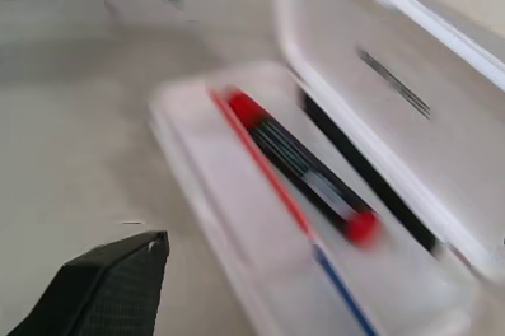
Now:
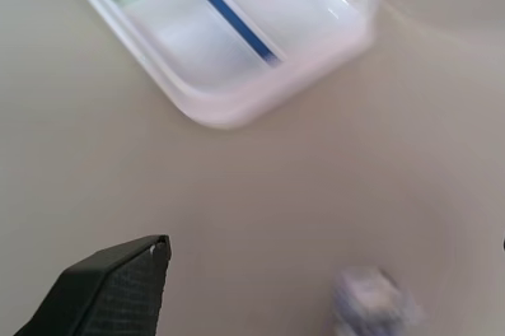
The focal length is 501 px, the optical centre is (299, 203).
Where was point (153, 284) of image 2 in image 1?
on the gripper
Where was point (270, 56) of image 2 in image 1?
out of view
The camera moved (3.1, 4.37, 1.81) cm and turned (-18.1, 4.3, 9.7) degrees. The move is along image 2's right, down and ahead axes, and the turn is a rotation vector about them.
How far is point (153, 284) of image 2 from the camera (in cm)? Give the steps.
In image 1: it moves with the camera, so can't triangulate
Depth ≈ 9.3 cm
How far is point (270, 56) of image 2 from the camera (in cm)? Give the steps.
In image 1: out of view, so can't triangulate
Depth ≈ 20.4 cm
